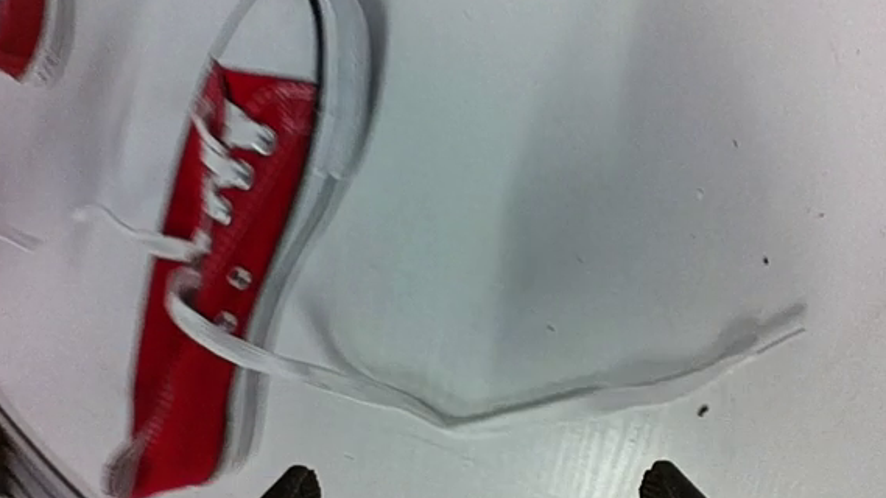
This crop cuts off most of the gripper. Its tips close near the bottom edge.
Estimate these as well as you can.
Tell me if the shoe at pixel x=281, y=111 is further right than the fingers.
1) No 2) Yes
1)
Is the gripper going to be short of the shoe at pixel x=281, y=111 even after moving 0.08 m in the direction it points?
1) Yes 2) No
1)
